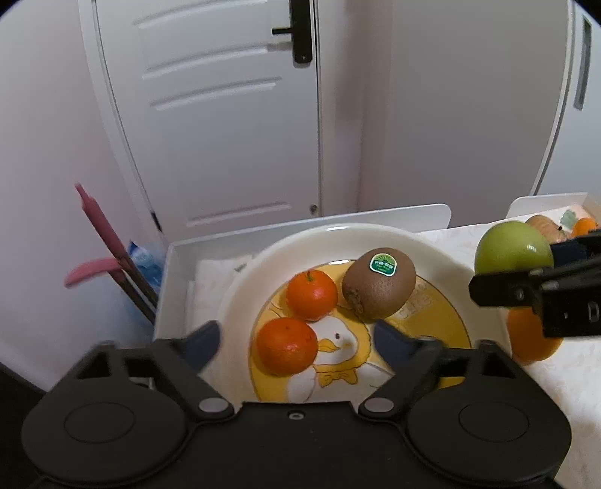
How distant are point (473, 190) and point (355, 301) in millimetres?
540

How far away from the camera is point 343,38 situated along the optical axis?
77.2 centimetres

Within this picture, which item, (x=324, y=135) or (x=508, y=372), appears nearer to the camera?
(x=508, y=372)

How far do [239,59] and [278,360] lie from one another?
997 mm

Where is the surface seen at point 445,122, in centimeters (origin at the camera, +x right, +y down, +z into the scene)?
(36.6, -34.2, 56.5)

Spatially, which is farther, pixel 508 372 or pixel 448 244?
pixel 448 244

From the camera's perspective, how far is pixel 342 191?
1278 millimetres

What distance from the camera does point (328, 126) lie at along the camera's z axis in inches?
40.65

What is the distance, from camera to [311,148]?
3.581 ft

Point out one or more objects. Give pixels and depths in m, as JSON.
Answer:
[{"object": "kiwi", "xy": [379, 286], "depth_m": 0.181}, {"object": "white plate", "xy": [443, 260], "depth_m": 0.209}, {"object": "white tray", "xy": [180, 263], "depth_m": 0.223}]

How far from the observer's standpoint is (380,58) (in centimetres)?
74.7

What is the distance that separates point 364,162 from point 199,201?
2.432ft

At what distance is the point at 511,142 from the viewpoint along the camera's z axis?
1.261ft

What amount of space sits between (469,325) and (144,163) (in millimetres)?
1171

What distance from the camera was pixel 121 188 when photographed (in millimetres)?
953

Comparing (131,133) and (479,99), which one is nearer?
(479,99)

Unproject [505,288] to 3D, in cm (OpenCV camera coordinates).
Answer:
(10.1, 1.4, 10.9)

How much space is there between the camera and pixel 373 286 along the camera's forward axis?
18.2cm
